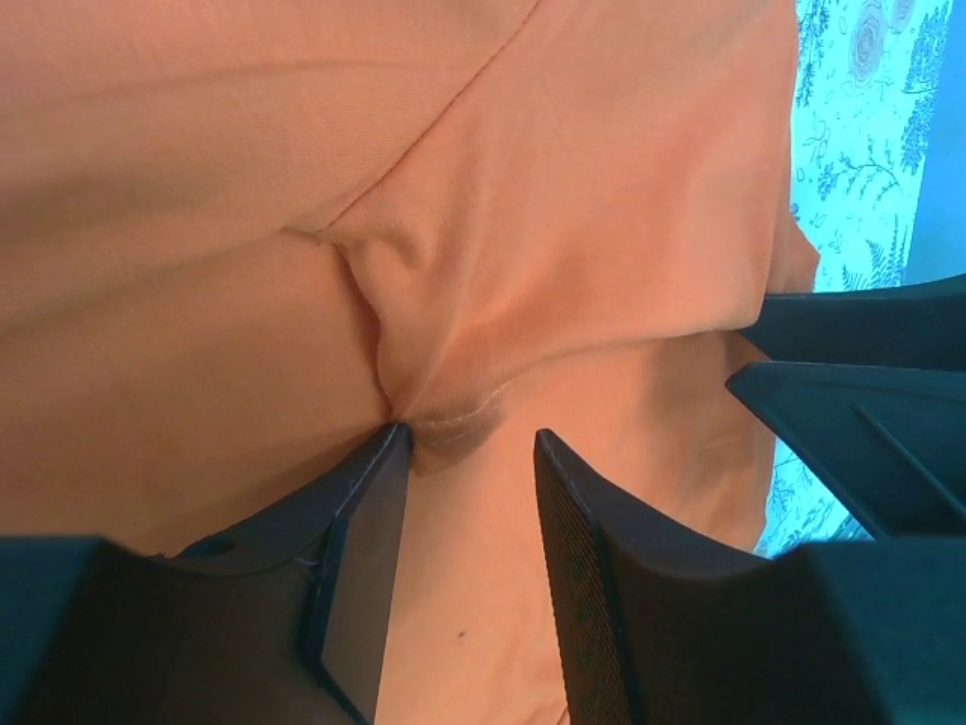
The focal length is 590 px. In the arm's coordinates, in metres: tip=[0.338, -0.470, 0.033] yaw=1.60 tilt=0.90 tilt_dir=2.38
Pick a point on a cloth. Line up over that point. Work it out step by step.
Cloth: pixel (529, 182)
Going straight down, the gripper lands at: (457, 435)
Error right in the image: about 0.019 m
Error up in the image: about 0.061 m
Image right, in the arm's axes = (cos(yaw), sin(yaw)) = (cos(1.60), sin(1.60)) = (-0.029, 1.000)
Image up, in the arm's axes = (-sin(yaw), cos(yaw)) = (-1.000, -0.029)
Move = error right * image right + error up * image up = 0.019 * (-0.029, 1.000) + 0.061 * (-1.000, -0.029) = (-0.062, 0.017) m
Goal = tip + move = (0.338, -0.470) + (-0.062, 0.017) = (0.276, -0.453) m
Length of the move = sqrt((-0.062)^2 + 0.017^2) = 0.064 m
Already lined up (within 0.02 m)? 0.064 >= 0.02, so no
